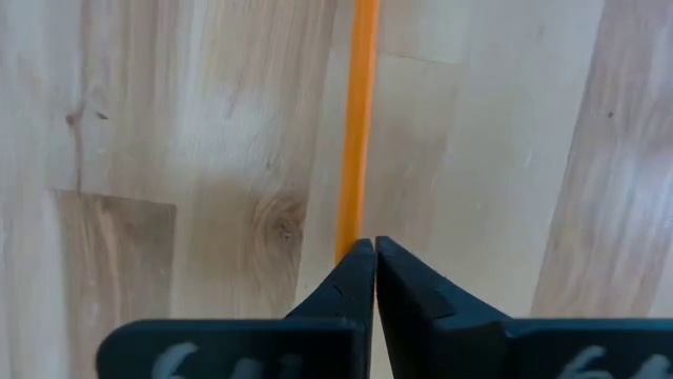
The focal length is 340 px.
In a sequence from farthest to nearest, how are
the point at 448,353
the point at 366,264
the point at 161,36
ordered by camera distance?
the point at 161,36, the point at 366,264, the point at 448,353

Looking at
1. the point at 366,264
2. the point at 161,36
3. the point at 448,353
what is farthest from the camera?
the point at 161,36

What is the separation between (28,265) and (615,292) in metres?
0.207

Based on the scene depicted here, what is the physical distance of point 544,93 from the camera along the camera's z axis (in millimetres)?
114

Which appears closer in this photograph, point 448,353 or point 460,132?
point 448,353

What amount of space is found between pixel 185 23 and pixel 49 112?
0.169 feet

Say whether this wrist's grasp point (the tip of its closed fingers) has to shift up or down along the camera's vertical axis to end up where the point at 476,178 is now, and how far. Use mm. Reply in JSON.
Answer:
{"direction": "up", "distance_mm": 24}

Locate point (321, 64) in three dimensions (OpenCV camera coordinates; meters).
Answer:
(-0.006, -0.041, 0.109)

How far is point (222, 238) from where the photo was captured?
0.377ft

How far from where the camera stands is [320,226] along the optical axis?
11.6 centimetres

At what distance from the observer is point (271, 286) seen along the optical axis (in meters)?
0.118

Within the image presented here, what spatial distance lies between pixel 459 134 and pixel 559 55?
0.042m

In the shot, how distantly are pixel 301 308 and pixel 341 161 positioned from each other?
60 mm

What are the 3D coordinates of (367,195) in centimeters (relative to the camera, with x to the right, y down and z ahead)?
(0.9, 0.1, 11.5)

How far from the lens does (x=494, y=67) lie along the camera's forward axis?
112 millimetres

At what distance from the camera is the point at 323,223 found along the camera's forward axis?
11.6cm

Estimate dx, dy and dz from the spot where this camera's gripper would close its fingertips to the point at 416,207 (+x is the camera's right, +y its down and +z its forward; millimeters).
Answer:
(16, -14, 7)

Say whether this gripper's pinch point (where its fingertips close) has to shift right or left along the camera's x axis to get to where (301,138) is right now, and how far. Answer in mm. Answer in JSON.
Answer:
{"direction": "left", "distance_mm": 23}

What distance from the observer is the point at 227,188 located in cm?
11.3

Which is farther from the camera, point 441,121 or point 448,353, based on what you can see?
point 441,121

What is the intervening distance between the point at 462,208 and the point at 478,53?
0.052 metres

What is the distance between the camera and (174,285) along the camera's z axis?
4.57 inches

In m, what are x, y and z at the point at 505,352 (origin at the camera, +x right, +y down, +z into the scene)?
(0.018, 0.017, 0.036)

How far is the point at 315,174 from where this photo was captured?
11.4cm

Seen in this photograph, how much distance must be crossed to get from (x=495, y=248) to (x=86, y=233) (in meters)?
0.140

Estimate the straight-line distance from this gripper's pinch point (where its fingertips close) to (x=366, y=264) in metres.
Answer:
0.026
